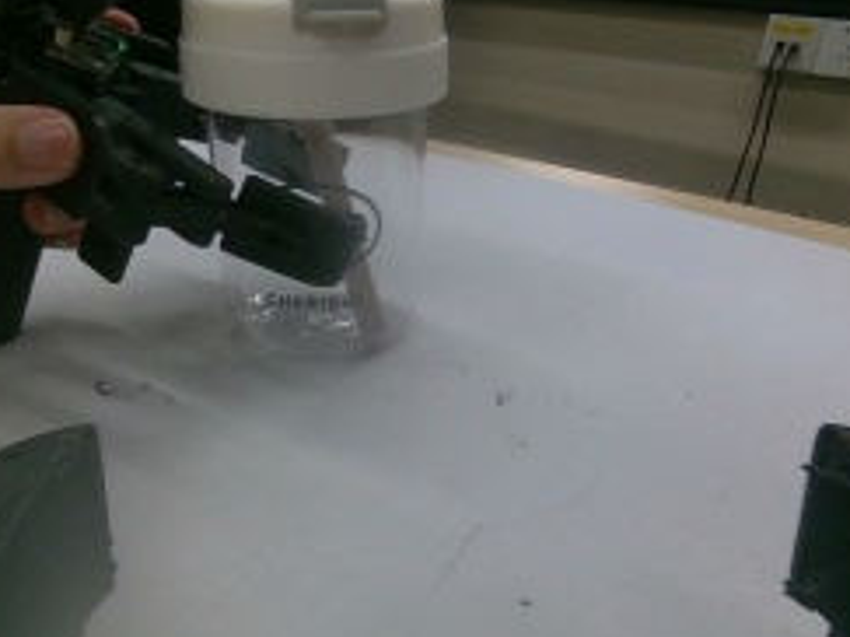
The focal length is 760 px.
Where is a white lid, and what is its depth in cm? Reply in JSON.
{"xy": [295, 50], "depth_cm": 20.0}
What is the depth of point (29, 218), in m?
0.234
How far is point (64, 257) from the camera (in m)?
0.346
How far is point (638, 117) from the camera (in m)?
1.431
